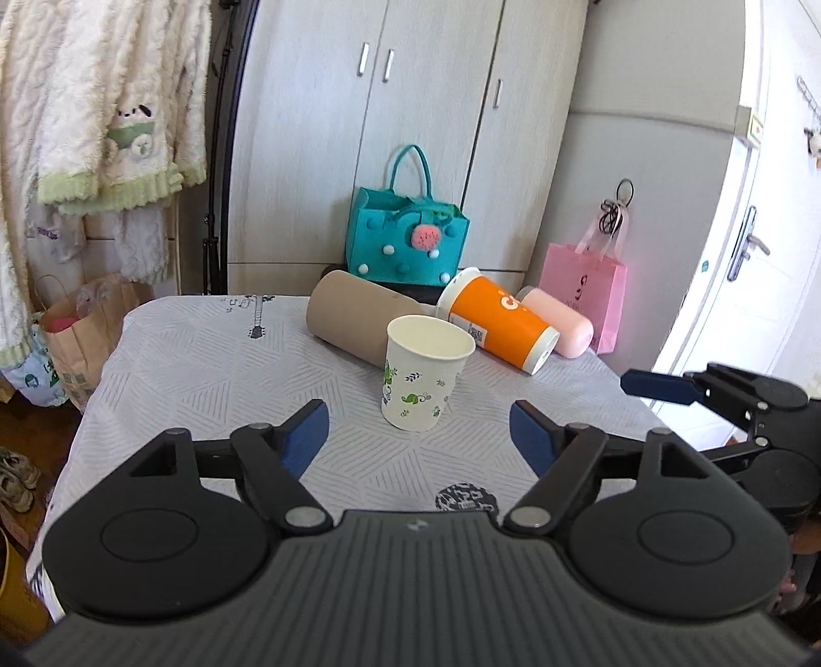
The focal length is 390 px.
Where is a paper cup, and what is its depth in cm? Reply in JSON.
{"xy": [424, 377], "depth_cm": 28.3}
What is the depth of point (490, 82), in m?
1.00
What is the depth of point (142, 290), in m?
0.95
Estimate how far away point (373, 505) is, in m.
0.24
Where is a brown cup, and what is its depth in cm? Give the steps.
Location: (354, 321)
Opposite edges: (352, 355), (380, 285)
Span in pixels = √((380 − 352)² + (355 − 285)²) = 75 px
Real span ≈ 7.4 cm
Depth = focal length × real span ÷ span in pixels = 390 × 7.4 ÷ 75 = 38.5 cm
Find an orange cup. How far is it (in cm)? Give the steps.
Location: (501, 326)
Opposite edges: (479, 347), (514, 298)
Span in pixels = √((514 − 479)² + (347 − 298)²) = 60 px
Real span ≈ 7.0 cm
Depth = focal length × real span ÷ span in pixels = 390 × 7.0 ÷ 60 = 45.5 cm
